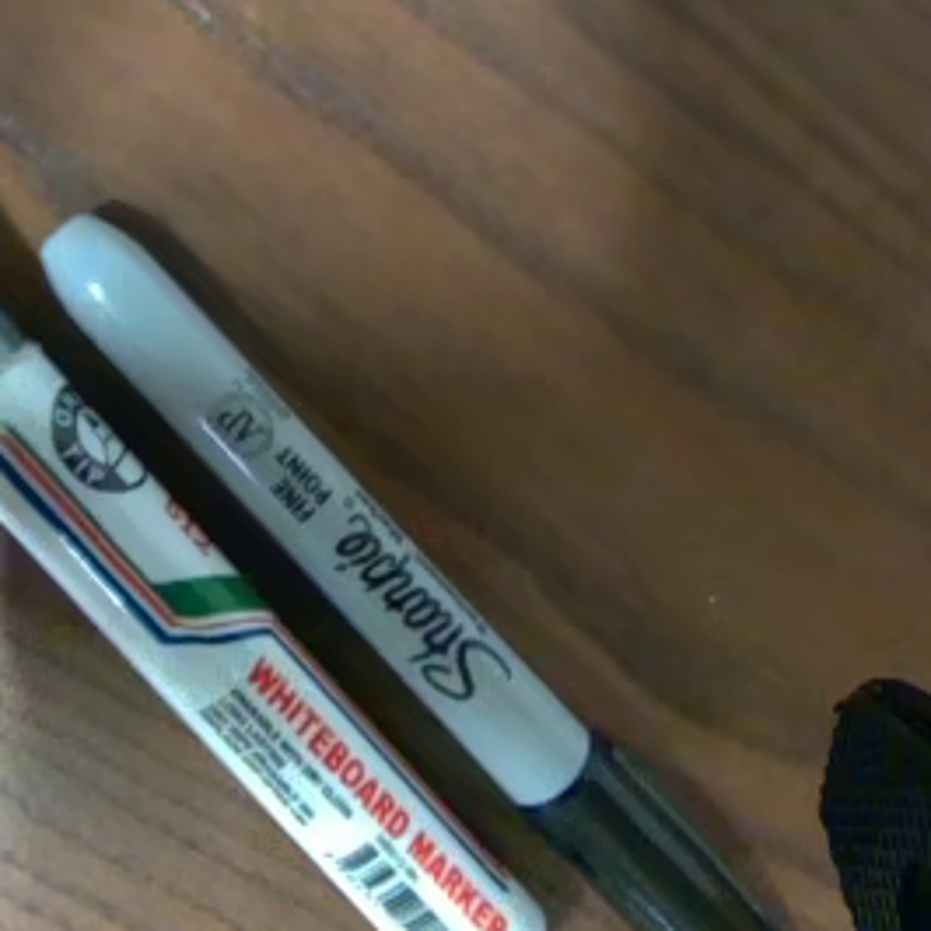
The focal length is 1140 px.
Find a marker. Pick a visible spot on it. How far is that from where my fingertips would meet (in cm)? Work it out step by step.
Where the fingertips would meet: at (308, 772), depth ~ 9.5 cm
Marker: at (558, 768), depth ~ 13.3 cm
Forward = object depth - fingertip depth = 13.3 - 9.5 = 3.8 cm
Right of the fingertips ~ 2.9 cm
Down from the fingertips ~ 1.3 cm
Straight-line distance = sqrt(forward**2 + right**2 + down**2) = sqrt(3.8**2 + 2.9**2 + 1.3**2) = 5.0 cm
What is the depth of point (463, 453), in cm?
13.9
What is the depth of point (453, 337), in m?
0.138
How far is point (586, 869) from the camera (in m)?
0.139
